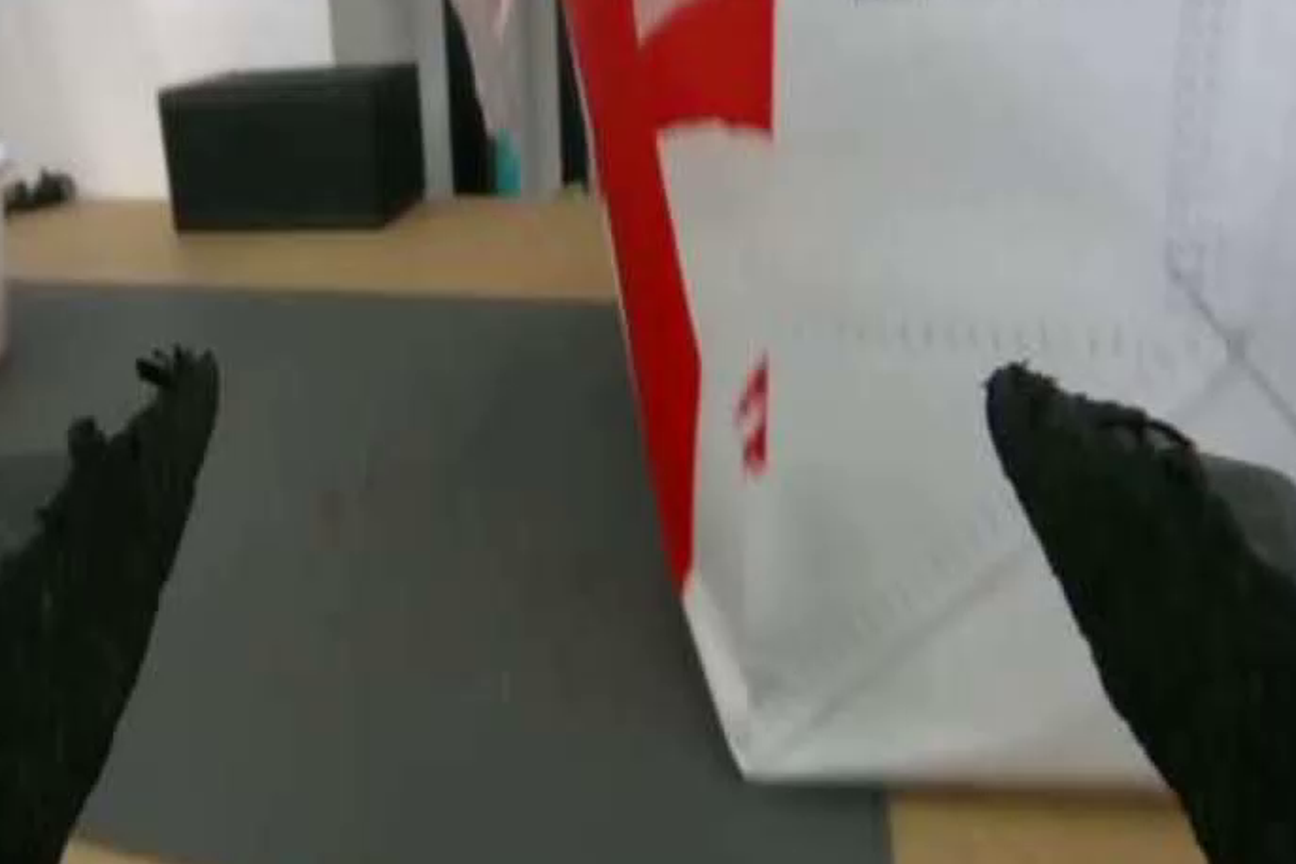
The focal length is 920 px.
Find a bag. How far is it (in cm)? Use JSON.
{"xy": [1002, 23], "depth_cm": 20.8}
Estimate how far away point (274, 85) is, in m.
0.793
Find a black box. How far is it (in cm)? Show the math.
Position in the image: (291, 146)
Edges: (167, 156), (421, 144)
Span in the image = √((421 − 167)² + (156 − 144)²) = 254 px
Physical span ≈ 22.5 cm
Depth = focal length × physical span / span in the image = 920 × 22.5 / 254 = 81.5 cm
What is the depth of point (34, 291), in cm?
73.3
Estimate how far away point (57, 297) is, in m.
0.712
